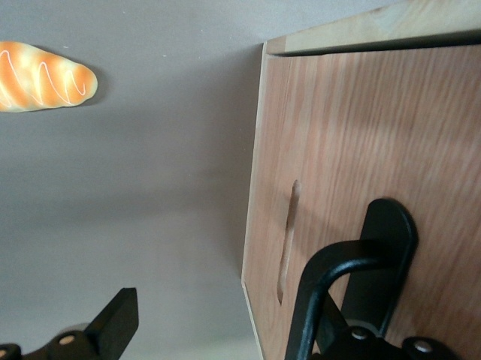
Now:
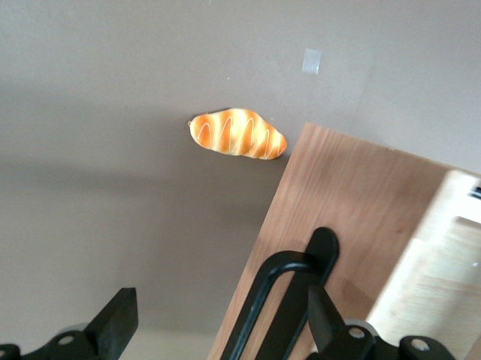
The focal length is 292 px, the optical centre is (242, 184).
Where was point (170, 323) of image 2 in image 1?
[73, 323]
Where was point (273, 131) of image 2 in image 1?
[58, 62]
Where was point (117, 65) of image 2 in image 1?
out of view
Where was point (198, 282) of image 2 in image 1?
[81, 274]
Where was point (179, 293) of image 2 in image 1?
[64, 290]
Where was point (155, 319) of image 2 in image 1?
[52, 322]
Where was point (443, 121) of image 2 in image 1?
out of view
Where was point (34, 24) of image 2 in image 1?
out of view
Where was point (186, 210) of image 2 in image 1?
[16, 195]
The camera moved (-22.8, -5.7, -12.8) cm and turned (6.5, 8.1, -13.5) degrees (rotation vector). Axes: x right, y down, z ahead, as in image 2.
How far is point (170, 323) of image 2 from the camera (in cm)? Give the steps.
Same point in image 1: (73, 323)
Lens distortion: small
Corrected for the turn = (73, 323) rotated by (-6.5, -8.1, 13.5) degrees = (-39, 327)
Shift in x = -39 − 170 = -209 px
Pixels from centre = -39 − 242 = -281 px
Depth = (focal length × move right − pixels from centre × move ahead) / shift = (292 × (-22.8) − (-281) × (-12.8)) / (-209) = (-6657.6 − 3596.8) / (-209) = -10254.4 / (-209) = 49.1 cm
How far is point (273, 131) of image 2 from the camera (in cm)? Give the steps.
Same point in image 1: (58, 62)
Lens distortion: small
Corrected for the turn = (58, 62) rotated by (-6.5, -8.1, 13.5) degrees = (39, 44)
Shift in x = 39 − 273 = -234 px
Pixels from centre = 39 − 242 = -203 px
Depth = (focal length × move right − pixels from centre × move ahead) / shift = (292 × (-22.8) − (-203) × (-12.8)) / (-234) = (-6657.6 − 2598.4) / (-234) = -9256 / (-234) = 39.6 cm
